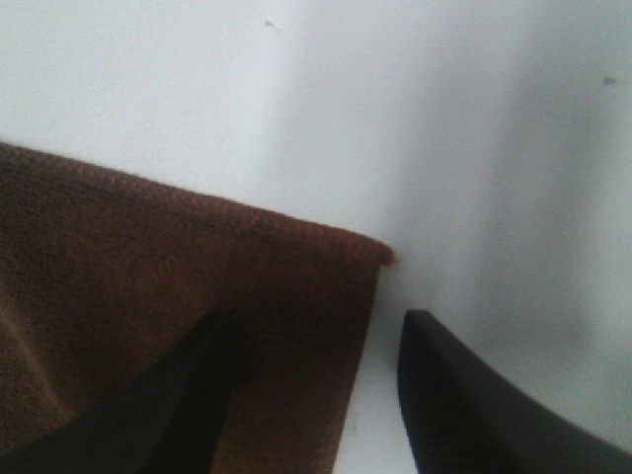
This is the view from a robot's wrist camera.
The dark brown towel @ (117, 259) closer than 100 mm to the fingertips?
yes
